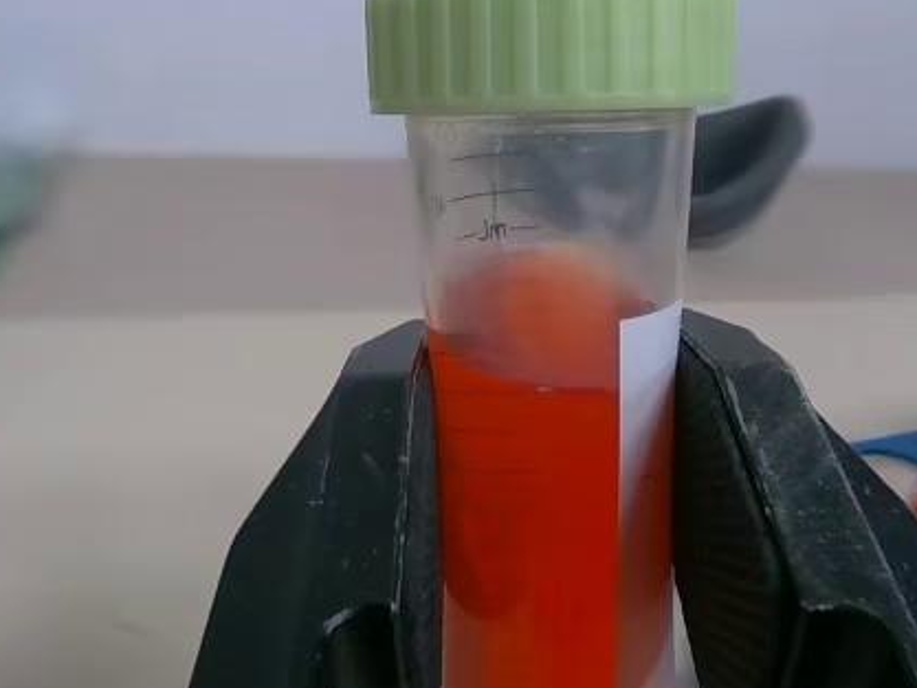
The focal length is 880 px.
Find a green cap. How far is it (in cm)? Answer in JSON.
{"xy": [535, 34], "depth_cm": 6.7}
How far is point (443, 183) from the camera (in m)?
0.08
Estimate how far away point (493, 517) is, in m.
0.08
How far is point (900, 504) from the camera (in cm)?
6.4
